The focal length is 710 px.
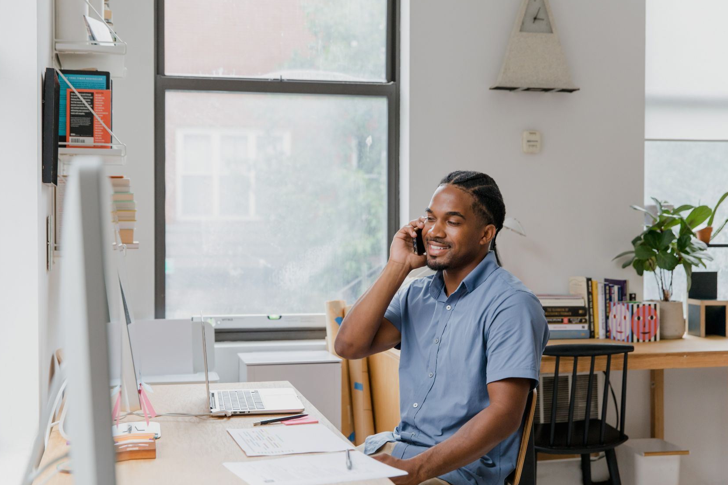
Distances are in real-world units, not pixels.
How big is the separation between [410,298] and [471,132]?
179cm

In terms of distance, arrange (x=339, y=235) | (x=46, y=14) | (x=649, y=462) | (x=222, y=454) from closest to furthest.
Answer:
1. (x=222, y=454)
2. (x=46, y=14)
3. (x=649, y=462)
4. (x=339, y=235)

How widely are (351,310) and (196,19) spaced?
7.07 ft

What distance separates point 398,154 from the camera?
3.72 meters

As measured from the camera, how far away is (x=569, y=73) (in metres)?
3.60

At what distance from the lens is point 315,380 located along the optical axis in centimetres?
316

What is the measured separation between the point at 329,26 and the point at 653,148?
1.90 meters

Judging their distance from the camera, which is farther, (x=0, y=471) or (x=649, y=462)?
(x=649, y=462)

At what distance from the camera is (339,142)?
3.69 meters

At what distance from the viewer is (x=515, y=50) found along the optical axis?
3.52 m

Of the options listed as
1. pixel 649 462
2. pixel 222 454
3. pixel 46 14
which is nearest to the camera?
pixel 222 454

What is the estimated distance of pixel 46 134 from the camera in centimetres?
196

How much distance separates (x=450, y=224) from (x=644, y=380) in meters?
2.38

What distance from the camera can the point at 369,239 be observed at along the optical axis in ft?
12.2

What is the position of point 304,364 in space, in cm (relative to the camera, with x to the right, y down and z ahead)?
(-27, 54, 313)

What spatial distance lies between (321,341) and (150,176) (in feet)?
3.81

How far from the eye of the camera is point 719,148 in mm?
3979

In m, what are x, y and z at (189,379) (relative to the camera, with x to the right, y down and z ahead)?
(-0.72, 0.57, 2.91)

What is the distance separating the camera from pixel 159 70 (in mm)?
3485

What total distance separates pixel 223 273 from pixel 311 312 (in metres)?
0.49

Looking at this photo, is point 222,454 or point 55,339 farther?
point 55,339

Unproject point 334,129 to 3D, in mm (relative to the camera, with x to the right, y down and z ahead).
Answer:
(-155, -592, 3687)

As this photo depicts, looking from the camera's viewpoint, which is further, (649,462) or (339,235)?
(339,235)
